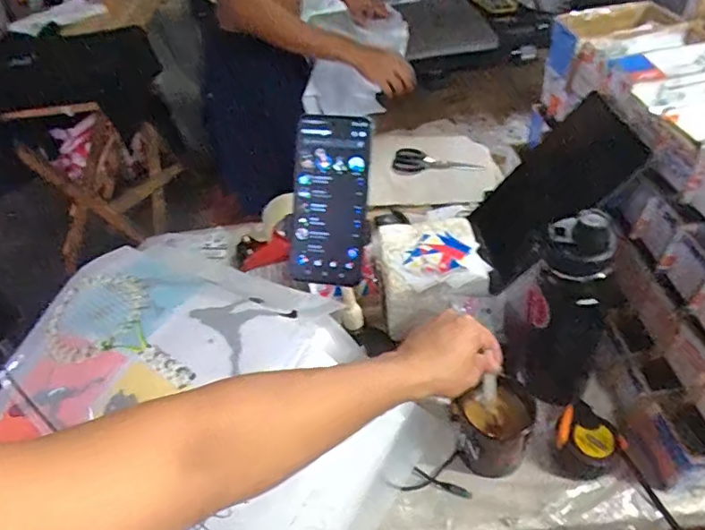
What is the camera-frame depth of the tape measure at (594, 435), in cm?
61.5
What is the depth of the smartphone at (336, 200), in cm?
53.1
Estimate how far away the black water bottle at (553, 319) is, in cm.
63.4
